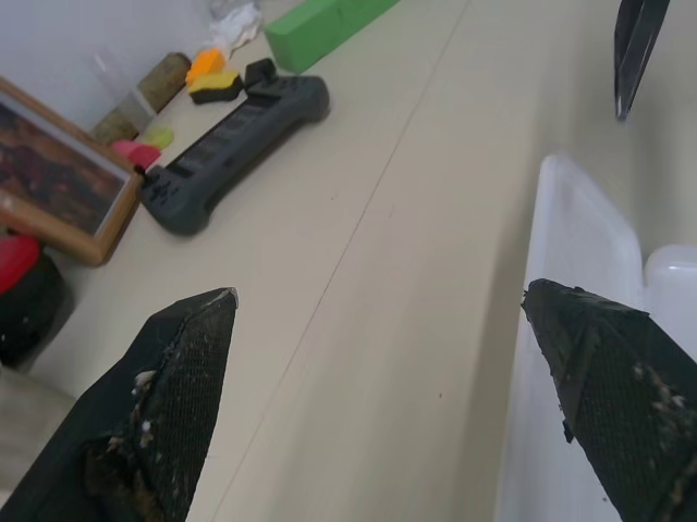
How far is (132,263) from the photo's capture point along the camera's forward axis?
1.345 ft

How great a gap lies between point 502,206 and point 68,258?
16.99 inches

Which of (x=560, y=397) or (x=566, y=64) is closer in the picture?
(x=560, y=397)

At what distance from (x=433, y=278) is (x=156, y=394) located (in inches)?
9.47

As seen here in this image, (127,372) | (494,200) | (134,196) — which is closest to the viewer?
(127,372)

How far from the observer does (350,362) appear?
0.889 feet

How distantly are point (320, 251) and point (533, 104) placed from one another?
0.22 m

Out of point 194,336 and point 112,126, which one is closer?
point 194,336

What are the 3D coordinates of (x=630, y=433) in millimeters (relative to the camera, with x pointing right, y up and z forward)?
(45, -27, 67)

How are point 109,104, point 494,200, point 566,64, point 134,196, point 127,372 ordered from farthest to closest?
point 109,104, point 134,196, point 566,64, point 494,200, point 127,372

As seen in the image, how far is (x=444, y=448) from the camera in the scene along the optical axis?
0.22m

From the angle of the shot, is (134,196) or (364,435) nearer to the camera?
(364,435)

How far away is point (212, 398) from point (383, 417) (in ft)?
0.58

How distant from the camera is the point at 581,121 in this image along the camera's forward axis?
328 mm

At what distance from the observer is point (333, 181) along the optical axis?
383 millimetres

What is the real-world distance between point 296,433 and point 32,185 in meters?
0.34

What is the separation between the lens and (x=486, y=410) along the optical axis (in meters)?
0.23

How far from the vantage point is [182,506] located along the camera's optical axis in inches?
2.71

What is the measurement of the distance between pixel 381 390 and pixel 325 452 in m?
0.05

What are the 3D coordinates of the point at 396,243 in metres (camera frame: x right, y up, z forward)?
(0.036, 0.015, 0.316)

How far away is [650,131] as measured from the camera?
0.30 m

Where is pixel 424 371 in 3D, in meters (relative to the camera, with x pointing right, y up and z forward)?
(0.044, -0.064, 0.252)

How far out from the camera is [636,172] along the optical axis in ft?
0.93
